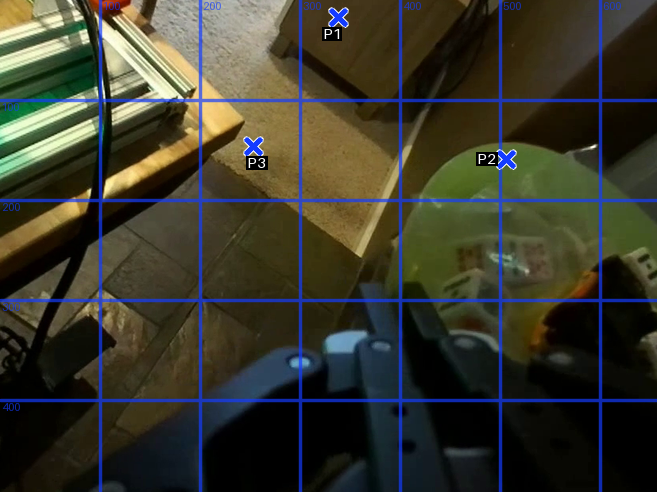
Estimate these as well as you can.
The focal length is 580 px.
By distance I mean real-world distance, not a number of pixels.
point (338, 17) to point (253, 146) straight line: 0.47 m.
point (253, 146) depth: 1.60 m.
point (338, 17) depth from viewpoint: 1.71 m.
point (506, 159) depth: 0.22 m.
